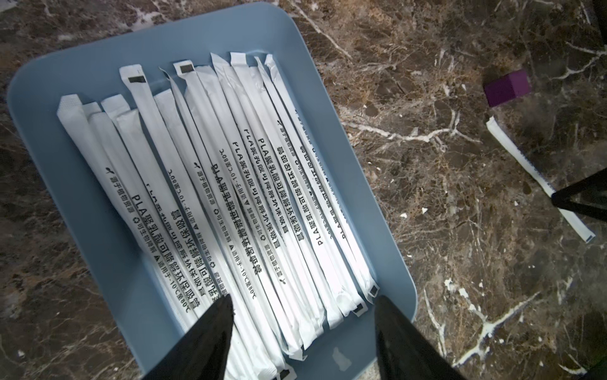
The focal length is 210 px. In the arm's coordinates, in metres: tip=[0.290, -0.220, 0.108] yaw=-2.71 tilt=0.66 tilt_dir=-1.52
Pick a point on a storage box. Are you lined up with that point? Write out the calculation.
Storage box: pixel (75, 197)
Going straight down, the gripper lands at: (270, 263)
Error right in the image ≈ -0.125 m
Error up in the image ≈ 0.048 m
Image right, in the arm's axes = (cos(yaw), sin(yaw)) = (cos(-2.71), sin(-2.71)) = (-0.908, -0.418)
Image up, in the arm's axes = (-sin(yaw), cos(yaw)) = (0.418, -0.908)
Move = error right × image right + error up × image up = -0.125 × (-0.908, -0.418) + 0.048 × (0.418, -0.908) = (0.134, 0.009) m
New position = tip + move = (0.290, -0.220) + (0.134, 0.009) = (0.424, -0.211) m
Length of the move = √(0.134² + 0.009²) = 0.134 m
Lined up (within 0.02 m)? 0.134 ≥ 0.02, so no
